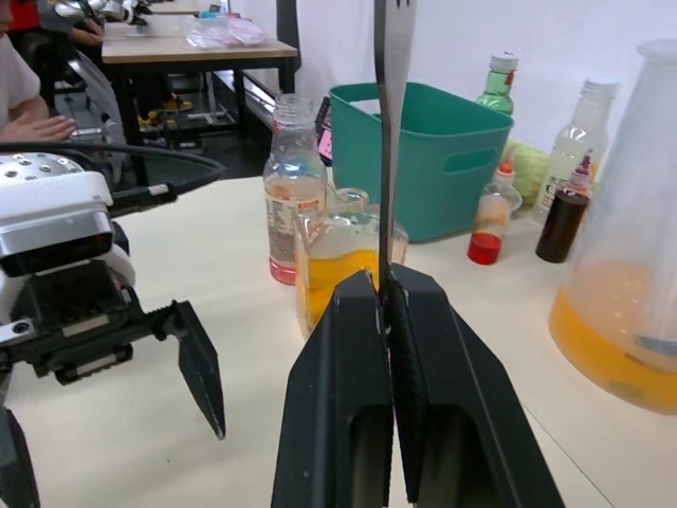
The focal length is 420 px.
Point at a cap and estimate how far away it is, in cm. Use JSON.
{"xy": [504, 62], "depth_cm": 61.2}
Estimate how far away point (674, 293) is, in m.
0.299
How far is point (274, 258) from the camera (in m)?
0.449
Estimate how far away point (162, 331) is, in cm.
22.7
